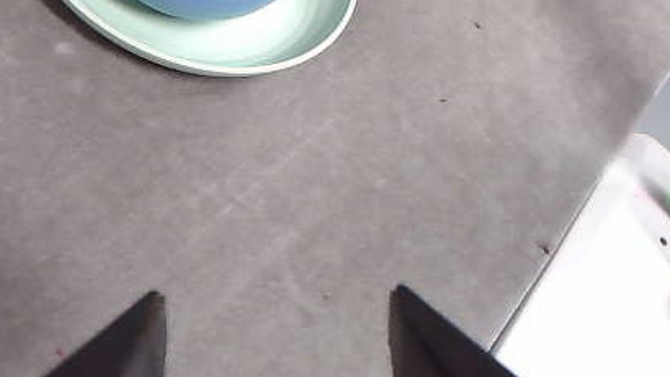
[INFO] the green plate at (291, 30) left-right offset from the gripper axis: Right by 6 mm.
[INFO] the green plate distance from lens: 442 mm.
